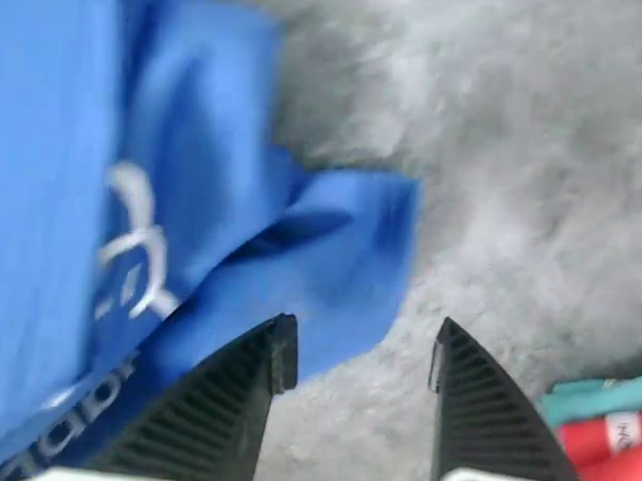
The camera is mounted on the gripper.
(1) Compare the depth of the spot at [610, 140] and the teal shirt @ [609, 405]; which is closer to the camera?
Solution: Of the spot at [610, 140] and the teal shirt @ [609, 405], the lower depth value goes to the spot at [610, 140].
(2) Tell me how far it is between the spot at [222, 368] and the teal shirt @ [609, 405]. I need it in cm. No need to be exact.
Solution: The teal shirt @ [609, 405] lies at a distance from the spot at [222, 368] of about 15 cm.
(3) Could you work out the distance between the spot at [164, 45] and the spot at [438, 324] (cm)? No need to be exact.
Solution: Taking depth into account, the spot at [164, 45] and the spot at [438, 324] are 13 cm apart.
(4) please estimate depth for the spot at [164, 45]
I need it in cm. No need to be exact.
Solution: The spot at [164, 45] sits 13 cm from the camera.
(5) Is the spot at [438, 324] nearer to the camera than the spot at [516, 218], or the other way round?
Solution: Of the spot at [516, 218] and the spot at [438, 324], the one in front from the camera's view is the spot at [516, 218].
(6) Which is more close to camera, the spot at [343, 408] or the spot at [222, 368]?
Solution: Of the spot at [222, 368] and the spot at [343, 408], the one nearer the lens is the spot at [222, 368].
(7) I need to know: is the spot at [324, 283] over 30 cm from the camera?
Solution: No.
